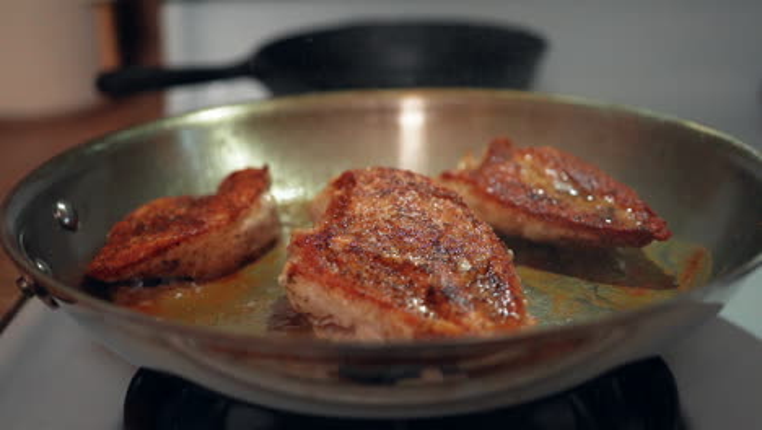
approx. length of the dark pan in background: 38 centimeters.
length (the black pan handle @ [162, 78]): 11 centimeters.
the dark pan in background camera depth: 93 centimeters.
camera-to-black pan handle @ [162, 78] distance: 76 centimeters.
